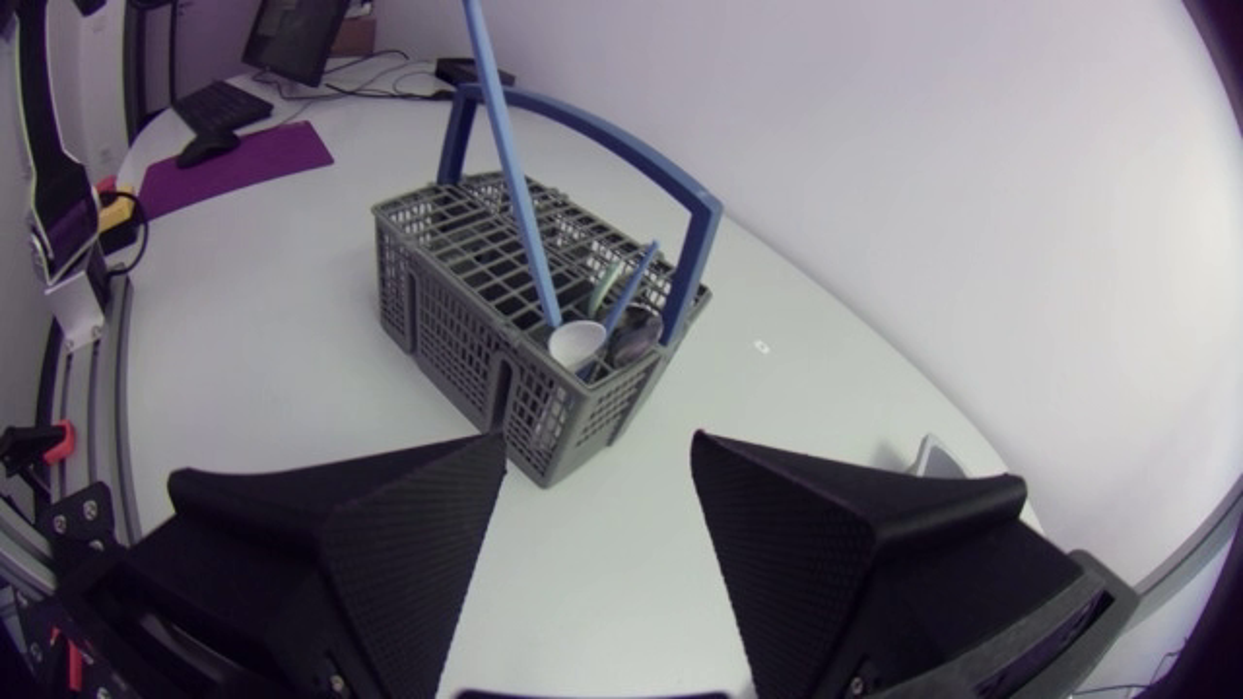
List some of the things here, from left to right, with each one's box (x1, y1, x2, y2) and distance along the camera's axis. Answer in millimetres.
1. brown cardboard box: [330, 16, 375, 56]; 1562 mm
2. gray plastic cutlery basket: [373, 85, 721, 487]; 250 mm

